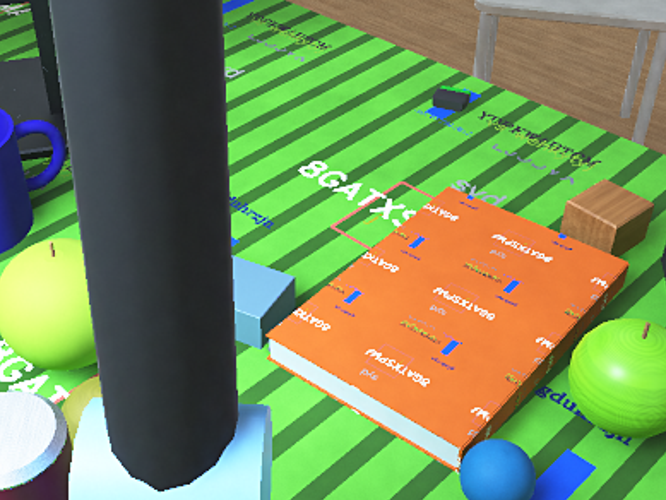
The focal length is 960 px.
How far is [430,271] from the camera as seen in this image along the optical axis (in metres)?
0.650

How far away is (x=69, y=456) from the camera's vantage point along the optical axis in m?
0.396

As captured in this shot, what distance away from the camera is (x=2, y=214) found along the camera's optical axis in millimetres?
675

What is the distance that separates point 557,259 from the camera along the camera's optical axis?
663 mm

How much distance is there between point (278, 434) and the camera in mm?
563

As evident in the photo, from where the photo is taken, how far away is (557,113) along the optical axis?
0.854 metres

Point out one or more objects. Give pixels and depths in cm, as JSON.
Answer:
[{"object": "ball", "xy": [497, 476], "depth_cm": 49.9}, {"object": "plug", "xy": [451, 98], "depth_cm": 85.3}]

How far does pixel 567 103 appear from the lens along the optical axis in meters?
2.731

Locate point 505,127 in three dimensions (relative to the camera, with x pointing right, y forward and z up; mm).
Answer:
(147, 836, 104)

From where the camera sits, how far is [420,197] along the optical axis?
0.753 metres
